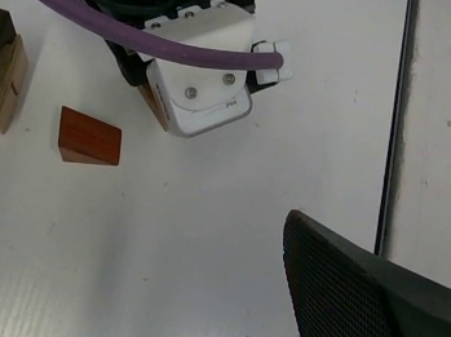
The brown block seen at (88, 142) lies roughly nine inches from the fingertips.
